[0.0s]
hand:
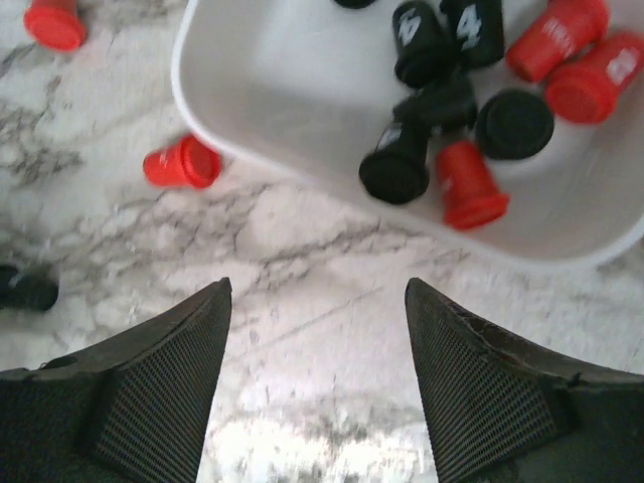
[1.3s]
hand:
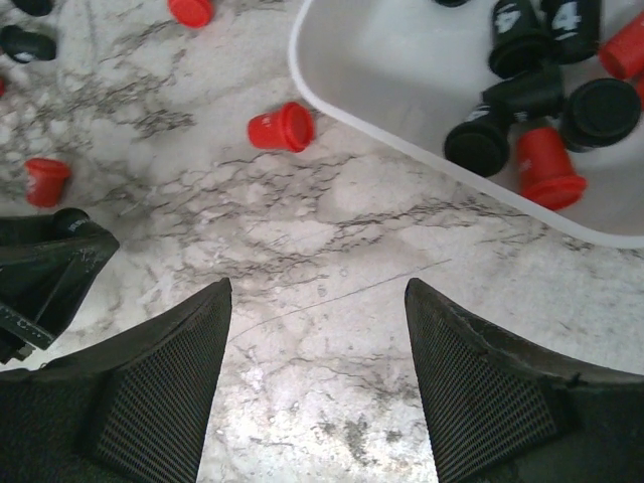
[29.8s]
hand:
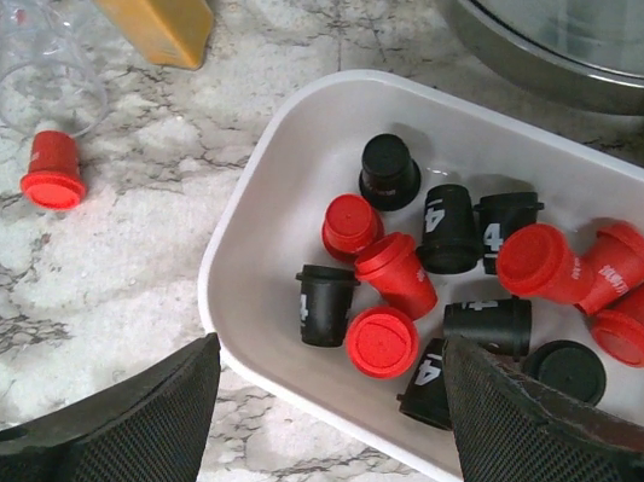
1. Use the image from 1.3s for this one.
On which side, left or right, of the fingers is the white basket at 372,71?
My answer: right.
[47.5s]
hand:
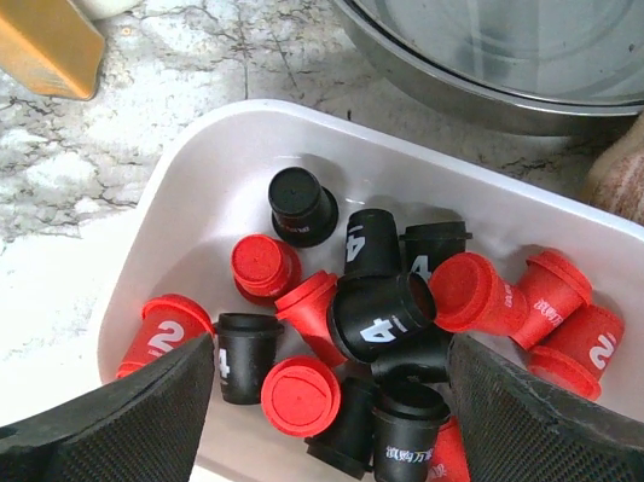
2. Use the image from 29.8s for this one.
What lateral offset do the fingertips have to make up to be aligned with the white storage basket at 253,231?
About 1.6 in to the left.
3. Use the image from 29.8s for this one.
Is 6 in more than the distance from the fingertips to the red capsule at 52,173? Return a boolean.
False
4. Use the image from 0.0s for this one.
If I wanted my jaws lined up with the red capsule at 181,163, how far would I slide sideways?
3.3 in to the left, more or less.
